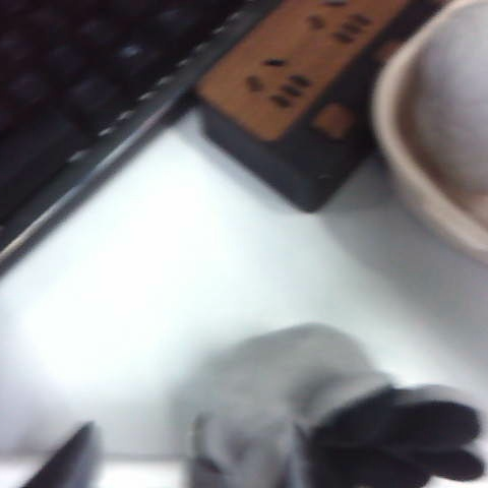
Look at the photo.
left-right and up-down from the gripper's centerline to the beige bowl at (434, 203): 7.6 centimeters right and 1.5 centimeters up
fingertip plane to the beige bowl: 8.2 centimeters
